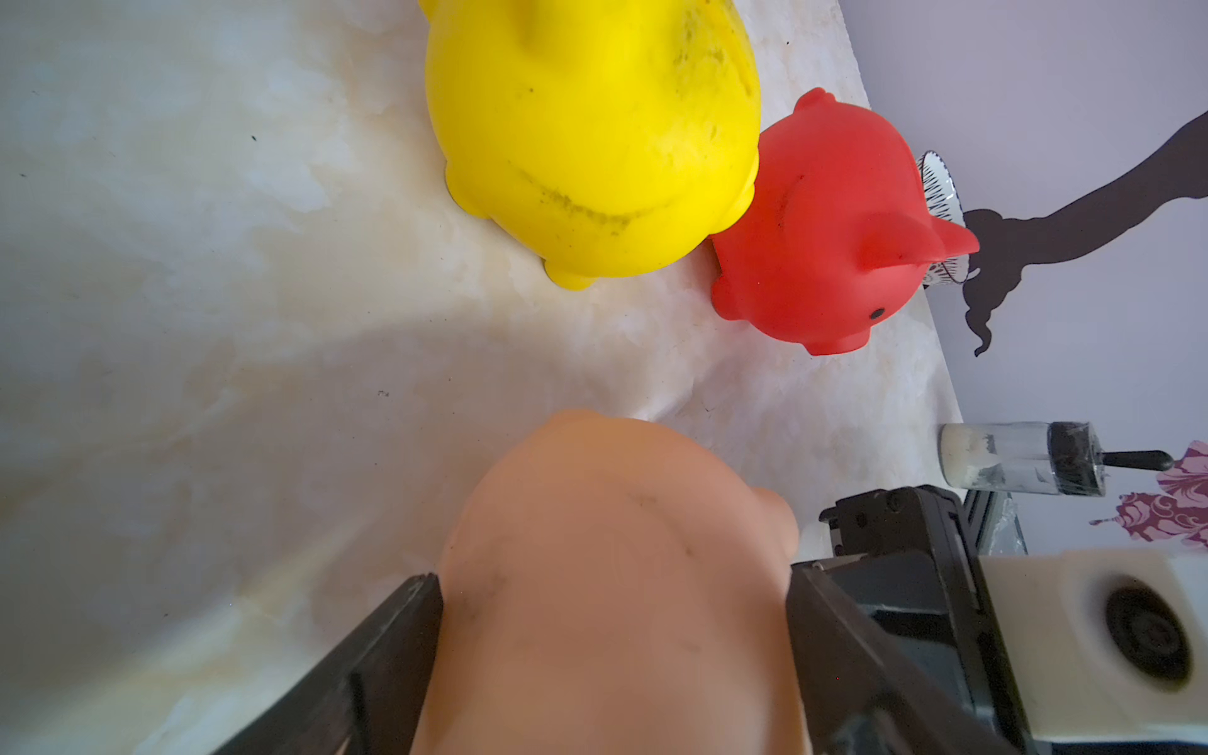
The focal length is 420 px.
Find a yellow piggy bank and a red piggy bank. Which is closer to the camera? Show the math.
Yellow piggy bank: pixel (593, 103), depth ≈ 10.7 cm
Red piggy bank: pixel (837, 240), depth ≈ 19.1 cm
Comparison: 10.7 < 19.1
Closer to the camera: yellow piggy bank
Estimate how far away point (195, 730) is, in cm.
10.9
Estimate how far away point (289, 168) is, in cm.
13.7
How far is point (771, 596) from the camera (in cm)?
9.8
